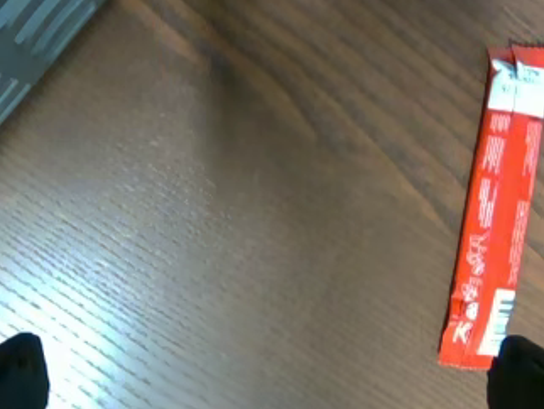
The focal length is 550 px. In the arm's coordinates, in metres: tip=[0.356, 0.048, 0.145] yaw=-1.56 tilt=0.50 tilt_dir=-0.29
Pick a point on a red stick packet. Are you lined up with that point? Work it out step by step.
Red stick packet: pixel (521, 63)
Where the gripper would land: (205, 252)
Offset right in the picture: about 0.149 m
Offset up in the picture: about 0.091 m
Picture right, in the arm's axes = (cos(yaw), sin(yaw)) = (cos(-1.56), sin(-1.56)) = (0.011, -1.000)
Picture up, in the arm's axes = (-sin(yaw), cos(yaw)) = (1.000, 0.011)
Move = offset right * picture right + offset up * picture up = 0.149 * (0.011, -1.000) + 0.091 * (1.000, 0.011) = (0.093, -0.148) m
Target = tip + move = (0.356, 0.048) + (0.093, -0.148) = (0.449, -0.100) m
Length of the move = sqrt(0.093^2 + (-0.148)^2) = 0.175 m
Lined up (within 0.02 m)? 0.175 >= 0.02, so no
